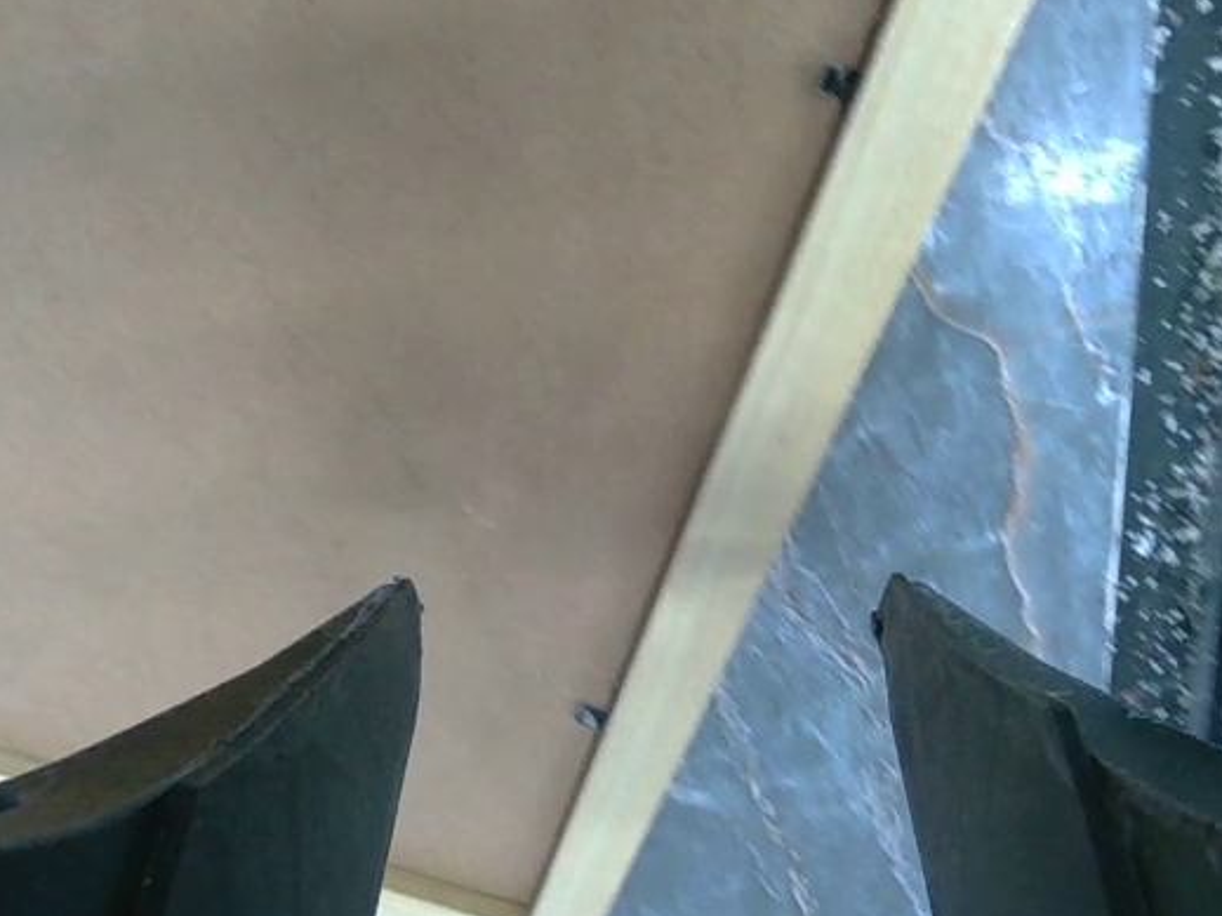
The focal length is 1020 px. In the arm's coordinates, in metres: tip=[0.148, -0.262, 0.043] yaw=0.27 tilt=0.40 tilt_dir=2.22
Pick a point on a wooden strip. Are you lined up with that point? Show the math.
Wooden strip: pixel (721, 575)
Spot straight below the gripper: (679, 506)
Error right in the picture ≈ 0.008 m
Error up in the picture ≈ -0.009 m
Picture right, in the arm's axes = (cos(yaw), sin(yaw)) = (cos(0.27), sin(0.27)) = (0.964, 0.267)
Picture up, in the arm's axes = (-sin(yaw), cos(yaw)) = (-0.267, 0.964)
Move = error right × picture right + error up × picture up = 0.008 × (0.964, 0.267) + (-0.009) × (-0.267, 0.964) = (0.010, -0.007) m
New position = tip + move = (0.148, -0.262) + (0.010, -0.007) = (0.158, -0.269) m
Distance to move = √(0.010² + (-0.007)²) = 0.012 m
Lined up (within 0.02 m)? 0.012 < 0.02, so yes
